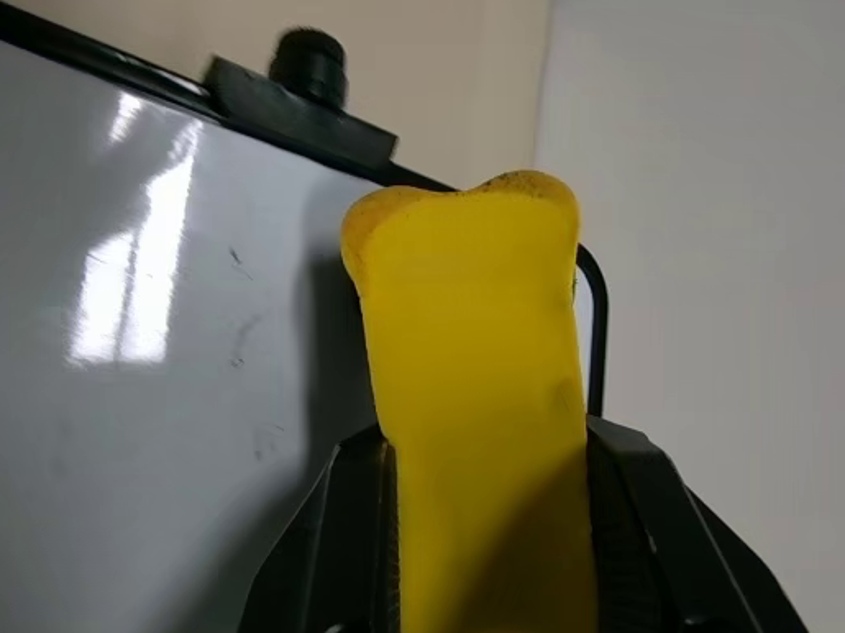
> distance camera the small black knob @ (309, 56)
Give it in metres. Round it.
0.10 m
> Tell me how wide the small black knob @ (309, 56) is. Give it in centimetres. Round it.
1 cm
